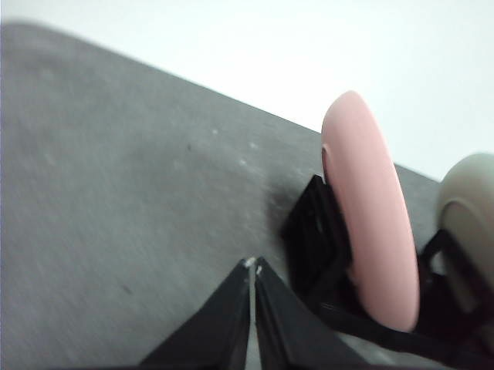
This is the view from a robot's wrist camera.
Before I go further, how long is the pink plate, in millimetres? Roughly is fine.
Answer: 178
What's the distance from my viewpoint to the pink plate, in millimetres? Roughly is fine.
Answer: 229
